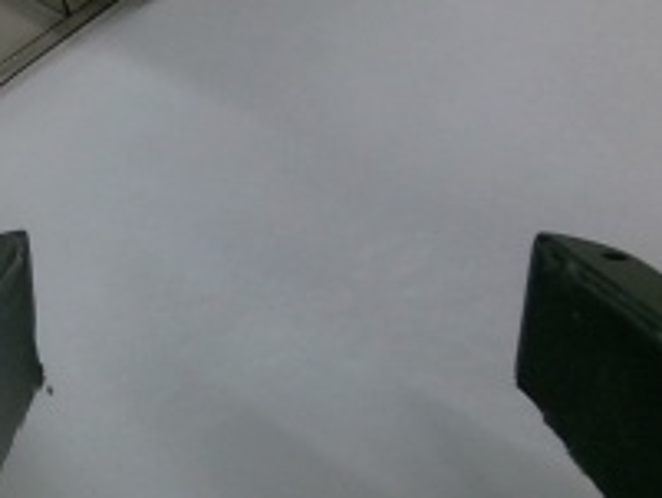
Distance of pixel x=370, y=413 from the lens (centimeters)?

12.9 centimeters

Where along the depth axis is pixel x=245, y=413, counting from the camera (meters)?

0.128 meters

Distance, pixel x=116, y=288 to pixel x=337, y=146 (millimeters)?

61 millimeters

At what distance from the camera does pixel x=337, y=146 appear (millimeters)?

169 millimeters

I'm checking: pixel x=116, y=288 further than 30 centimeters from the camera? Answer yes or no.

no

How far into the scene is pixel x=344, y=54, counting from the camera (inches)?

7.4 inches

